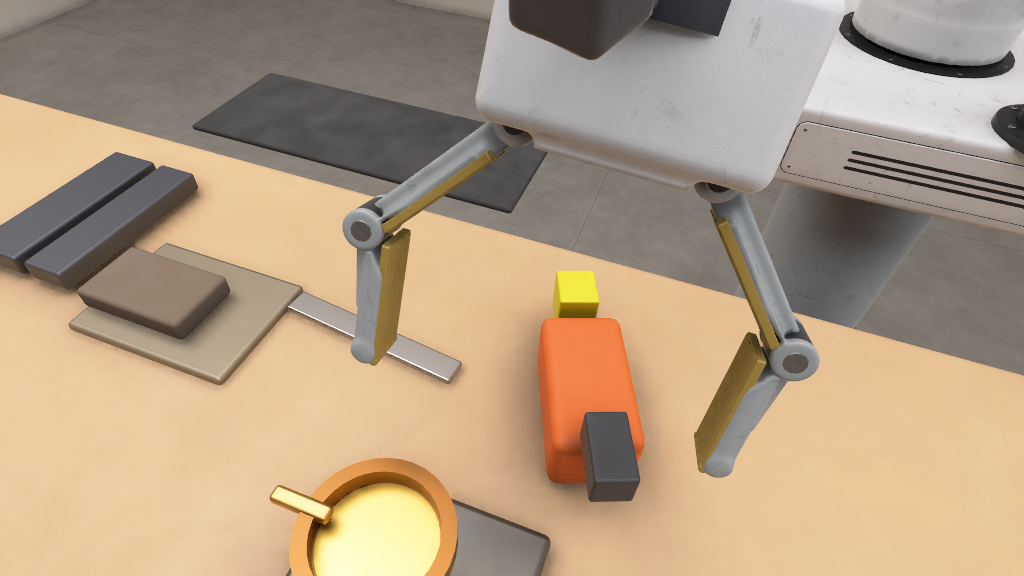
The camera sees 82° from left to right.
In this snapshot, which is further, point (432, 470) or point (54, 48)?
point (54, 48)

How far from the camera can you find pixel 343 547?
0.859ft

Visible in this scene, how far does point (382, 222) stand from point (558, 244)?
1482 mm

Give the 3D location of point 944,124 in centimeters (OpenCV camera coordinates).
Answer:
(36.3, -13.7, 49.2)

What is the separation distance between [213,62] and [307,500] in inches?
102.91

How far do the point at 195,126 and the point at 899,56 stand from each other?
759mm

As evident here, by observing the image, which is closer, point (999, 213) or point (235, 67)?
point (999, 213)

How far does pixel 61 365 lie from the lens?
45.3 cm

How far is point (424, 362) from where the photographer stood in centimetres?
46.1

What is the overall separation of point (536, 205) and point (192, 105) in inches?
53.42

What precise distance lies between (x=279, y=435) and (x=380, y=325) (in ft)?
0.72

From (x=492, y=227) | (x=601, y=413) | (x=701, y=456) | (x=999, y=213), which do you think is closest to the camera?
(x=701, y=456)

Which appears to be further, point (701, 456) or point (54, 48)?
point (54, 48)

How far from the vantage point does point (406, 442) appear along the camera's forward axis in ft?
1.38

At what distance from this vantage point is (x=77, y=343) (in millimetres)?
468

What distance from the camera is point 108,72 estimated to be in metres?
2.30

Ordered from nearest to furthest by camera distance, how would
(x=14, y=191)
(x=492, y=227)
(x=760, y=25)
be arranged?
1. (x=760, y=25)
2. (x=14, y=191)
3. (x=492, y=227)

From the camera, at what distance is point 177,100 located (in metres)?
2.17

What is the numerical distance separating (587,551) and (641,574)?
3.5 cm

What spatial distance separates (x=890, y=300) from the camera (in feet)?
5.23

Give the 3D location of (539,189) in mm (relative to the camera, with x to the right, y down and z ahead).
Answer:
(88, -316, 1881)

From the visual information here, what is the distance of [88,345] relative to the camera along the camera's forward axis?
0.47m

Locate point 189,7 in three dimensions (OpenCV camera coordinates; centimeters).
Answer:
(-152.2, -132.4, 276.8)
